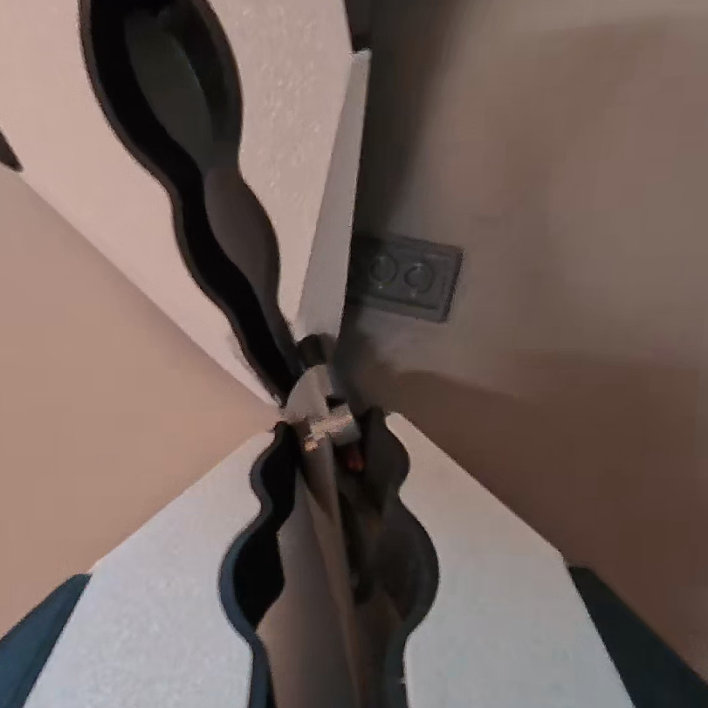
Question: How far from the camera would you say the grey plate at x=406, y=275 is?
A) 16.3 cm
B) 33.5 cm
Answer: A)

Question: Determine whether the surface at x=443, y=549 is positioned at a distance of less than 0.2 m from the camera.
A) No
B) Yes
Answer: B)

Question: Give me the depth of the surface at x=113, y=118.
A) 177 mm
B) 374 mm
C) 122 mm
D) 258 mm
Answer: C)

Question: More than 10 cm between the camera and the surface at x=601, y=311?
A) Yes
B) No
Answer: A)

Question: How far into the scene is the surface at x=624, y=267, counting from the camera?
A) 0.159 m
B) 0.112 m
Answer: A)

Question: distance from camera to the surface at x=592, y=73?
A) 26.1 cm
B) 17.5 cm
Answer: B)

